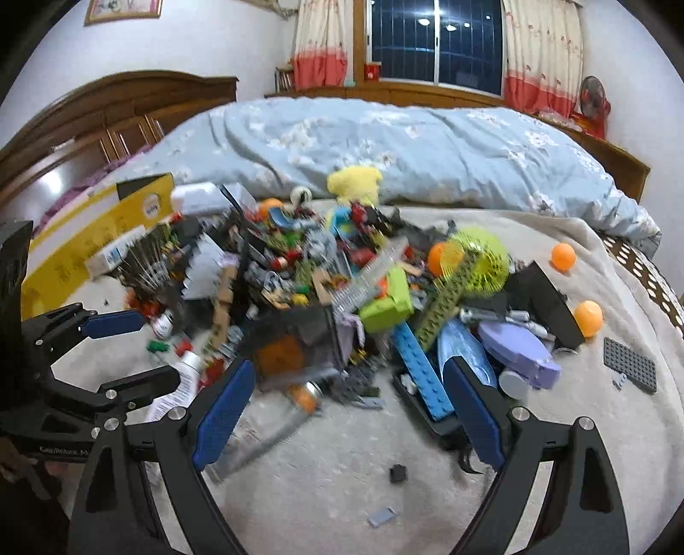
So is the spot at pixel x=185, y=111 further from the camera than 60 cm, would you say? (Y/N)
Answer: Y
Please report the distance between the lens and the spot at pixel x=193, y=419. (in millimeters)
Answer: 67 mm
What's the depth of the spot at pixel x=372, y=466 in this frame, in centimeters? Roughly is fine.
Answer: 14 cm
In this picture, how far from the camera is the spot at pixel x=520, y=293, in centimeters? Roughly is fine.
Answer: 18 cm
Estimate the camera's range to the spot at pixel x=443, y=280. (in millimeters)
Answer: 233 mm
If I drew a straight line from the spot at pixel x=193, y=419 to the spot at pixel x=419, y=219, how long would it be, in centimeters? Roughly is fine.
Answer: 41 cm
